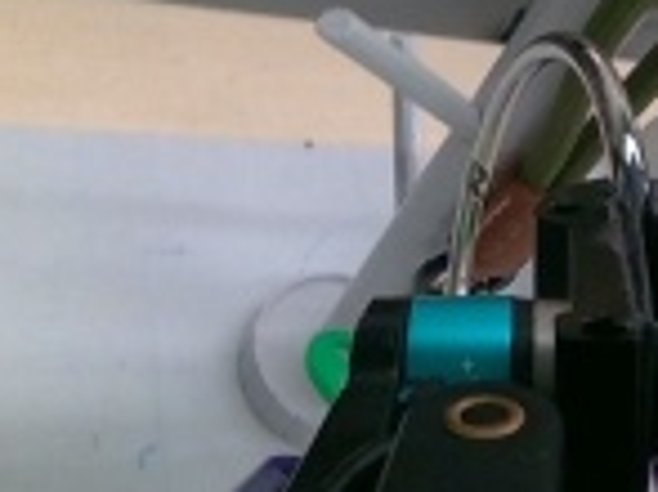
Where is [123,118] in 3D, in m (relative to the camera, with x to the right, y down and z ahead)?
(-0.074, -0.048, 0.386)

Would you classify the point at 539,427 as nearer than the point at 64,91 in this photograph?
Yes

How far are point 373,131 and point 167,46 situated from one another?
0.09 m

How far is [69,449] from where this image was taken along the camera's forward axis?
29.9 centimetres

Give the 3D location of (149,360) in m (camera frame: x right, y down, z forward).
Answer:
(-0.053, 0.035, 0.319)

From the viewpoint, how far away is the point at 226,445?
31.2cm

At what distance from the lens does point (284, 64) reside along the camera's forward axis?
424 millimetres

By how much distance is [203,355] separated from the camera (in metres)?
0.33

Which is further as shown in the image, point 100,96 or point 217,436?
point 100,96

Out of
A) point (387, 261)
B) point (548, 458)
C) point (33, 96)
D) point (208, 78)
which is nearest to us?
point (548, 458)

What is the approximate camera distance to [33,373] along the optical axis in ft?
1.01

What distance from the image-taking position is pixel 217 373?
0.32 m

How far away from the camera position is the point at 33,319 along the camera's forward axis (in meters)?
0.32

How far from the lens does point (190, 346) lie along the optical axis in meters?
0.33

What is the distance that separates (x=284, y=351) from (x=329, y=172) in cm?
8.6

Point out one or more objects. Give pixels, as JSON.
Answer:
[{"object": "key ring", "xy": [552, 140]}]

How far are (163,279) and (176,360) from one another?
0.094 ft

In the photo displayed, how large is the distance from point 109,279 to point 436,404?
0.27 m
